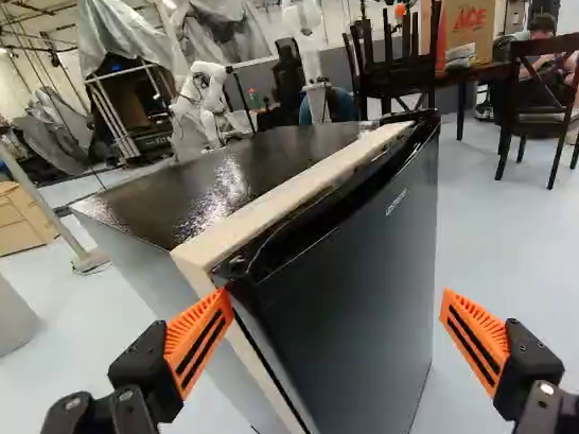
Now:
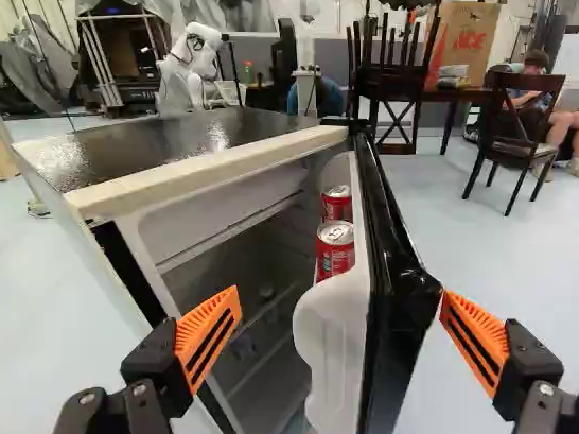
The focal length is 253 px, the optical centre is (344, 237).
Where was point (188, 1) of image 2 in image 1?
[184, 44]
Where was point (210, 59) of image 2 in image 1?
[218, 94]
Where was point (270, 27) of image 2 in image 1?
[265, 52]
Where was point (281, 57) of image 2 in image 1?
[285, 77]
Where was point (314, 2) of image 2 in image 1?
[313, 14]
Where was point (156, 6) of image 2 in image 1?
[155, 55]
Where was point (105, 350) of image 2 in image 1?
hidden
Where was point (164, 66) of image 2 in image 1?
[177, 108]
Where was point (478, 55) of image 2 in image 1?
[482, 31]
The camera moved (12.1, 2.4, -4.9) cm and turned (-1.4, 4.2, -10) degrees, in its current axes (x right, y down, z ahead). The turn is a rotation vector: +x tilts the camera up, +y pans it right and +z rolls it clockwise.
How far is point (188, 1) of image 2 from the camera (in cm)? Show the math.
Same point in image 1: (184, 44)
Lens distortion: too large to triangulate
Estimated depth ~ 282.6 cm
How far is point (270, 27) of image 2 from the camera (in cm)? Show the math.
Same point in image 1: (265, 52)
Lens distortion: small
With the camera's turn undone = (265, 52) rotated by (1.4, -4.2, 10) degrees = (278, 25)
Disparity in x = 278 - 270 = 8 px, too small to triangulate
Estimated depth ~ 335.9 cm
